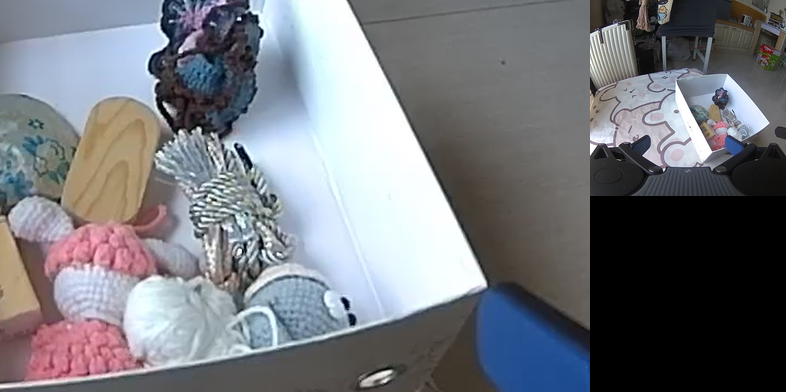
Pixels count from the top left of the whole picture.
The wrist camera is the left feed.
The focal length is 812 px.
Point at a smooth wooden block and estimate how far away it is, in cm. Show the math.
Position in the image: (112, 158)
Endpoints: (76, 151), (151, 175)
Apparent size = √((151 − 76)² + (175 − 151)²) = 79 px
True size ≈ 4.3 cm
Distance = focal length × true size / apparent size = 812 × 4.3 / 79 = 44.2 cm
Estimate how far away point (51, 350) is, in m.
0.343
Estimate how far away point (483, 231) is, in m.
0.689
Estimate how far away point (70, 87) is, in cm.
52.0
